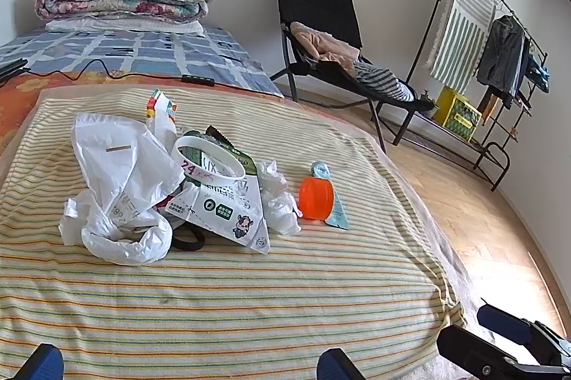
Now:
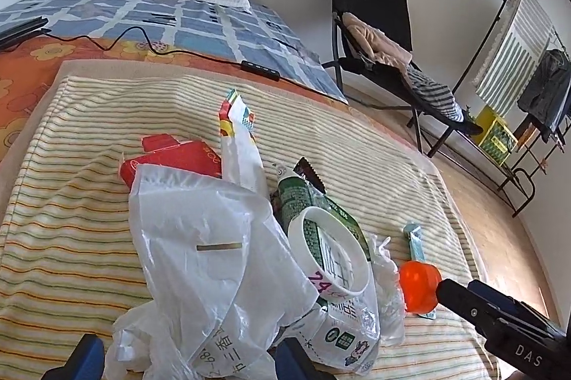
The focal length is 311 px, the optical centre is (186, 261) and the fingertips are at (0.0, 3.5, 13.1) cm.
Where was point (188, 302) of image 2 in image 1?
[103, 179]
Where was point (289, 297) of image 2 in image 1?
[163, 172]
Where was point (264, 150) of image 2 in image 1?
[185, 128]
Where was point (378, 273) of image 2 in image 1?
[266, 184]
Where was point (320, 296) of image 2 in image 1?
[189, 176]
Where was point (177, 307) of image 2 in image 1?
[98, 184]
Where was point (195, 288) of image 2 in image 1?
[106, 171]
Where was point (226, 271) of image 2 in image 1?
[123, 161]
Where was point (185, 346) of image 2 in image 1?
[103, 205]
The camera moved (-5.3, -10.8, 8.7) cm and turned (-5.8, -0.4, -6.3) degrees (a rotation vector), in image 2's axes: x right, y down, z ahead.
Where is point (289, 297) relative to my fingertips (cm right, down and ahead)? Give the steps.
In image 1: (163, 172)
Lens distortion: small
Corrected for the turn = (163, 172) rotated by (5.8, 0.4, 6.3) degrees = (176, 135)
Disparity in y = 135 - 297 = -162 px
Pixels from centre = 135 - 261 = -126 px
Depth = (focal length * move down - pixels from centre * move ahead) / disparity = (311 * (-10.8) - (-126) * 8.7) / (-162) = (-3358.8 - (-1096.2)) / (-162) = -2262.6 / (-162) = 14.0 cm
Right of the camera: about 4.8 cm
Down from the camera: about 1.7 cm
From the fingertips = (right, down, depth) - fingertips = (4.8, 1.7, 14.0) - (0.0, 3.5, 13.1) = (4.8, -1.8, 0.9) cm
Would the fingertips close on that exact spot? maybe
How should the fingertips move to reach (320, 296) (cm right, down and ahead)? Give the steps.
In image 1: (189, 176)
Lens distortion: small
Corrected for the turn = (189, 176) rotated by (5.8, 0.4, 6.3) degrees = (203, 142)
Disparity in y = 142 - 296 = -154 px
Pixels from centre = 142 - 261 = -119 px
Depth = (focal length * move down - pixels from centre * move ahead) / disparity = (311 * (-10.8) - (-119) * 8.7) / (-154) = (-3358.8 - (-1035.3)) / (-154) = -2323.5 / (-154) = 15.1 cm
Right of the camera: about 6.9 cm
Down from the camera: about 1.8 cm
From the fingertips = (right, down, depth) - fingertips = (6.9, 1.8, 15.1) - (0.0, 3.5, 13.1) = (6.9, -1.7, 2.0) cm
Would the fingertips close on that exact spot? no
